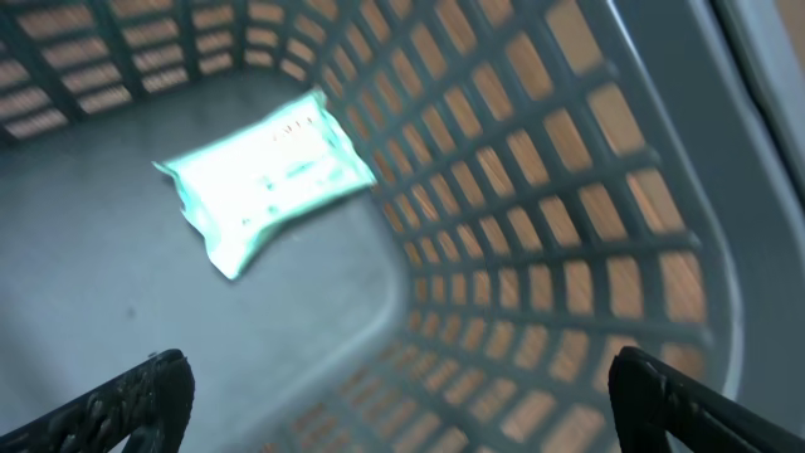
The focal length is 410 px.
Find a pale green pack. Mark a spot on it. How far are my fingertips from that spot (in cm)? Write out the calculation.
Where the fingertips would meet: pixel (399, 371), depth ≈ 9.5 cm
Pale green pack: pixel (263, 176), depth ≈ 28.2 cm
Ahead = object depth - fingertip depth = 28.2 - 9.5 = 18.7 cm
Right of the fingertips ≈ -9.6 cm
Down from the fingertips ≈ -6.8 cm
Straight-line distance = sqrt(ahead^2 + right^2 + down^2) = sqrt(18.7^2 + (-9.6)^2 + (-6.8)^2) = 22.1 cm
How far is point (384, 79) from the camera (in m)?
0.25
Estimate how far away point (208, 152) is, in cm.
27.4
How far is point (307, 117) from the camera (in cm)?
30.2
